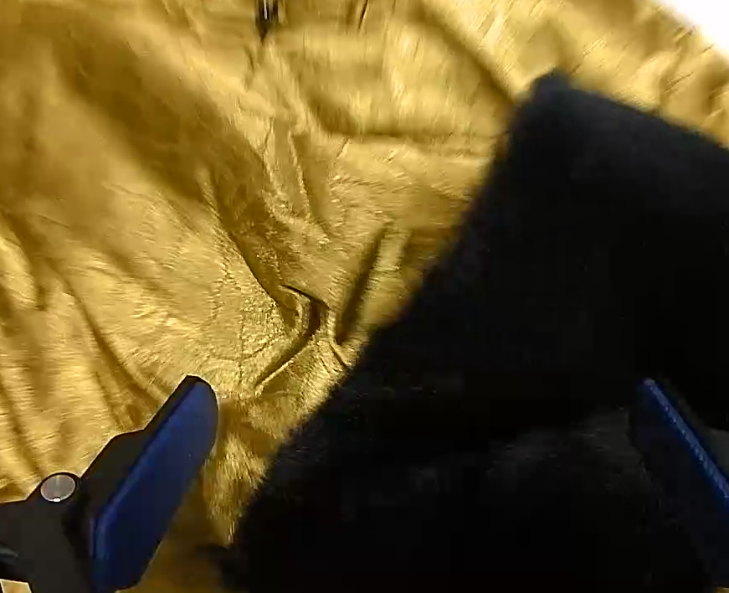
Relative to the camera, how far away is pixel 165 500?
0.088 m

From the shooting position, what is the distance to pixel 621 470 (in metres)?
0.119

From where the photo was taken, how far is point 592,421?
0.408 feet

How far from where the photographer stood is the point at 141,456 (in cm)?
8.5

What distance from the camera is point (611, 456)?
0.121 m

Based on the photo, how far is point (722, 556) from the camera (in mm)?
63

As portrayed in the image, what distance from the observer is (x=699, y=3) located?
0.634 ft

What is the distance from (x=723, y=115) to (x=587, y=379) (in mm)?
143

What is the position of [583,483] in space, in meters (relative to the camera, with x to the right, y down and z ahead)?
(0.055, 0.051, 0.120)

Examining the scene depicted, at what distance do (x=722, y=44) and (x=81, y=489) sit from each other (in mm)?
294

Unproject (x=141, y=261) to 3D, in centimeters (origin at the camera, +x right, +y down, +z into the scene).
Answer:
(-7.3, -0.9, 15.6)

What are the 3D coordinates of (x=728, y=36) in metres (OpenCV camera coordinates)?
(0.183, -0.127, 0.186)

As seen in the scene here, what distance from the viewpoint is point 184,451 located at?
9.8cm

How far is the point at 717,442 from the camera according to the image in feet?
0.255
